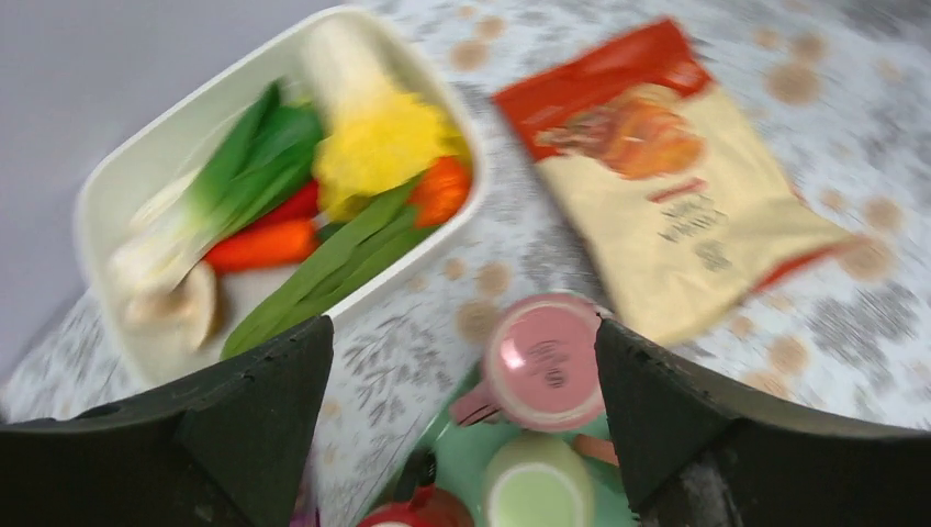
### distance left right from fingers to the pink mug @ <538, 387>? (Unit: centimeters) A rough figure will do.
right: 4

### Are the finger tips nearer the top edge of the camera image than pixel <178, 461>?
yes

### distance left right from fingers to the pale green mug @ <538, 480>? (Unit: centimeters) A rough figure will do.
right: 4

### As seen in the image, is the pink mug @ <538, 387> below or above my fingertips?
below

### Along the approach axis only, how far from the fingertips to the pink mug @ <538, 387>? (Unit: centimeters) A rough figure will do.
5

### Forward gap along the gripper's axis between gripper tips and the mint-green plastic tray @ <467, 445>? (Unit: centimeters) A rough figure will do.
6

